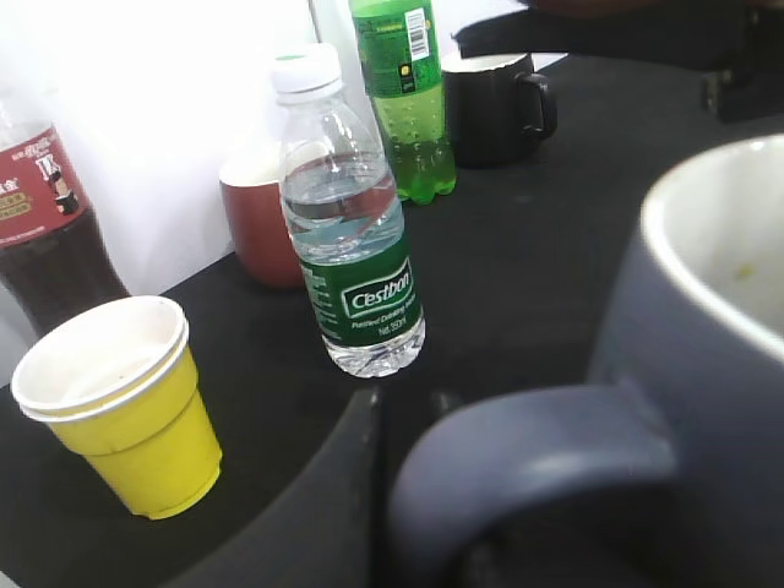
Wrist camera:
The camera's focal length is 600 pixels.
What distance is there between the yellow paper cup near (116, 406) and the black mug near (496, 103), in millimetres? approx. 357 millimetres
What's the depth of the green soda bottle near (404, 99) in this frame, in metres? approx. 0.431 metres
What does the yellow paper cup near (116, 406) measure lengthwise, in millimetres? approx. 93 millimetres
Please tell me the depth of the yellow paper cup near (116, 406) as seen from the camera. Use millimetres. approx. 226 millimetres
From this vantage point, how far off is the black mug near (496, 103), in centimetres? approx. 47.2 centimetres
